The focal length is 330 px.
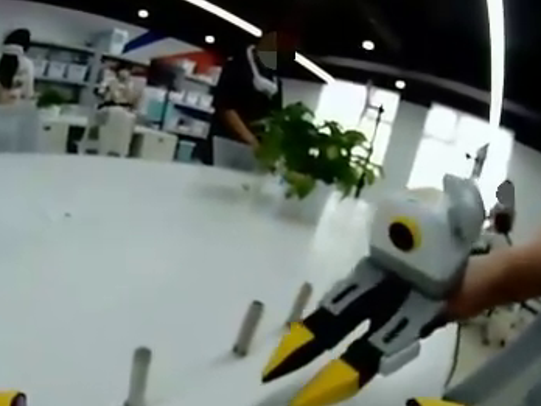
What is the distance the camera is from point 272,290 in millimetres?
456

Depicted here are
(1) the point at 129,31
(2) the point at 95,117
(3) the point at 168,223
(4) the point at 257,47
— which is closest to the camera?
(3) the point at 168,223

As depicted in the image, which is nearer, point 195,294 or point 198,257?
point 195,294

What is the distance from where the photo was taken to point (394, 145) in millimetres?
5099

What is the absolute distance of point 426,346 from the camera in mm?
414

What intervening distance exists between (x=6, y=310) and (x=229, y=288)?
27.4 cm

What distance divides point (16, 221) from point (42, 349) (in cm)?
30.3

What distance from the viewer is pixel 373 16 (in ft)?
11.98

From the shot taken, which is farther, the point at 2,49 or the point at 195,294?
the point at 2,49

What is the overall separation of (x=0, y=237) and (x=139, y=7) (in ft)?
18.96

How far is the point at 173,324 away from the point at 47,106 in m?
3.62

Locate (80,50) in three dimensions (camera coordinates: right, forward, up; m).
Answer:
(-2.898, 4.255, 2.575)

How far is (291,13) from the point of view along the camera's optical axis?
14.110 ft

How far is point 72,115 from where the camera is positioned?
2.79m

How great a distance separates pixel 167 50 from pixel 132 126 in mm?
3110

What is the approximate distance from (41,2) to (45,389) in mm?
5824

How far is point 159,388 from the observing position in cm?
21.5

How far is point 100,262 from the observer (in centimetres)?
37.8

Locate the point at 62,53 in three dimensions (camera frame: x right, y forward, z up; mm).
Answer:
(-3108, 4072, 2499)

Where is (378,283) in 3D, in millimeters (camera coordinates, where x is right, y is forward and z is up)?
(86, 243, -60)

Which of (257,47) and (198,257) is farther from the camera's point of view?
(257,47)

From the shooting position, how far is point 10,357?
176 mm

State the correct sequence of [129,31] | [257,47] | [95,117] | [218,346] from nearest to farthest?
1. [218,346]
2. [257,47]
3. [95,117]
4. [129,31]
